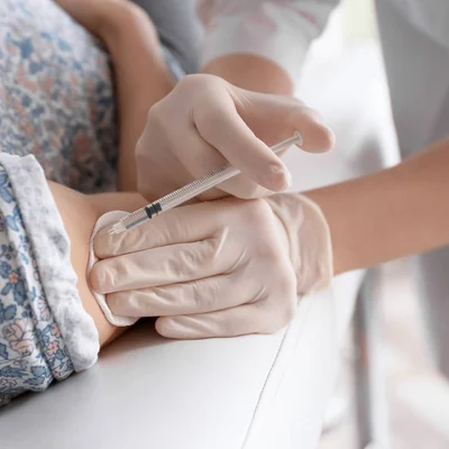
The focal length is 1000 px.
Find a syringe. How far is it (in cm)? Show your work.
Pixel: (190, 192)
Endpoints: (109, 232), (300, 136)
Size in pixels = sqrt((300 - 109)^2 + (232 - 136)^2) = 214 px
Physical size: about 14.7 cm
Depth = focal length * physical size / size in pixels = 1000 * 14.7 / 214 = 68.7 cm
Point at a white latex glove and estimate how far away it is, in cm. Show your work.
Pixel: (217, 266)
Endpoints: (91, 284), (329, 248)
Size in pixels = sqrt((329 - 91)^2 + (284 - 248)^2) = 241 px
Physical size: about 17.1 cm
Depth = focal length * physical size / size in pixels = 1000 * 17.1 / 241 = 71.0 cm
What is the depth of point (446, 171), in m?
0.809
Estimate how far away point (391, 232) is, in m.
0.795
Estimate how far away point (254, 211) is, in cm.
72.1
